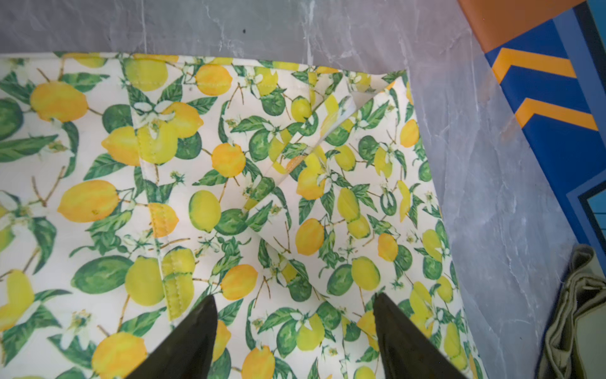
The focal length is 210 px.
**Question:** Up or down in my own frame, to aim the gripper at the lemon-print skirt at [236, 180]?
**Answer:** up

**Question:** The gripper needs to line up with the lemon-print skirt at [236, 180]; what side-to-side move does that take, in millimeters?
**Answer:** 45 millimeters to the left

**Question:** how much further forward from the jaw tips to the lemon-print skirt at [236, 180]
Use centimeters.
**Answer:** approximately 7.7 centimeters

